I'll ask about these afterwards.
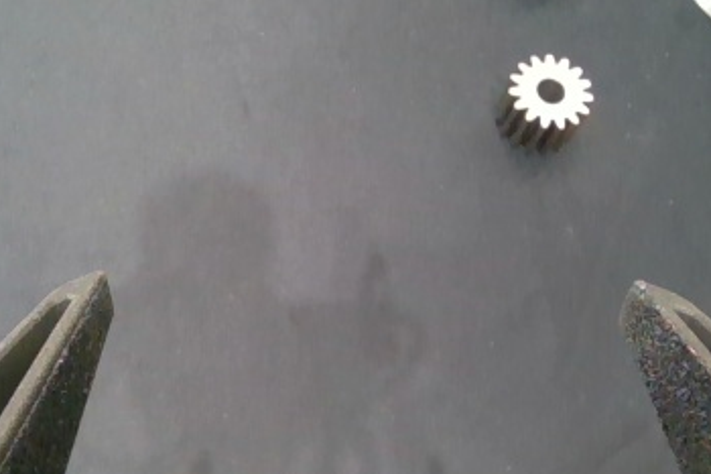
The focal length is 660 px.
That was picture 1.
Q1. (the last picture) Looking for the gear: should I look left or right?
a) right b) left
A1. a)

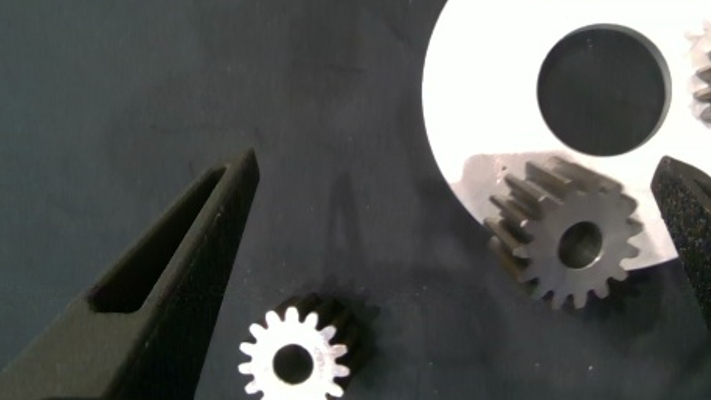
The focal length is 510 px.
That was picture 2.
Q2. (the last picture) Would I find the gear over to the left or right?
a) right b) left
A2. a)

